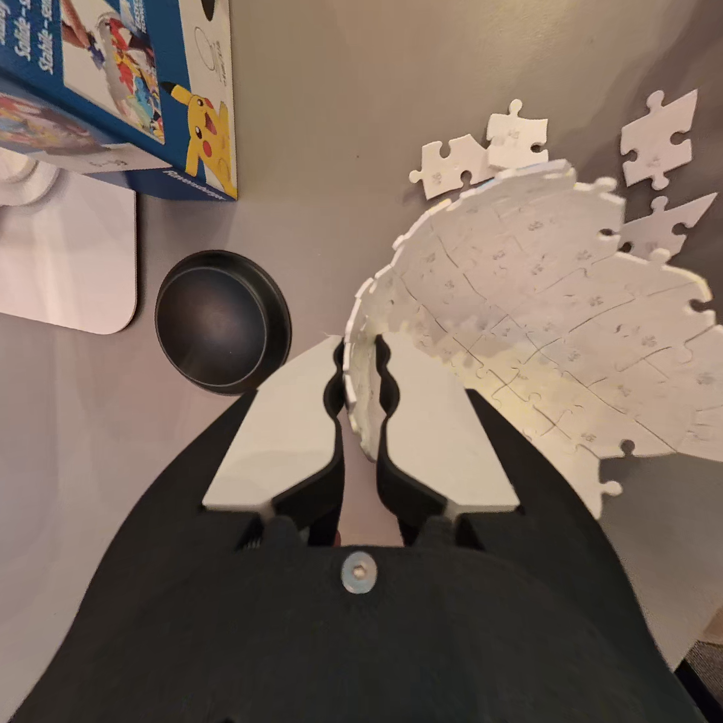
**Question:** How far into the scene is the surface at (372, 141), counting from the camera (mm)? Roughly is fine.
**Answer:** 158

**Question:** Does the camera see the surface at (606, 352) from a shorter distance than the surface at (9, 157)? (Y/N)
**Answer:** Y

**Question:** Which one is less deep in the scene, the surface at (683, 573) or the surface at (386, 310)?
**Answer:** surface at (386, 310)

**Question:** So how far away from us is the surface at (106, 377) in this picture (mm)? Roughly is fine.
**Answer:** 216

**Question:** distance from camera to the surface at (152, 473) (mm)? Roughly is fine.
**Answer:** 229

**Question:** How long would a straight line from the surface at (106, 377) to the surface at (606, 352) be (mm)? Roughly is fine.
**Answer:** 298

**Question:** How far is the surface at (386, 310) to the surface at (9, 157) (mm)? Roughly is fine.
**Answer:** 242

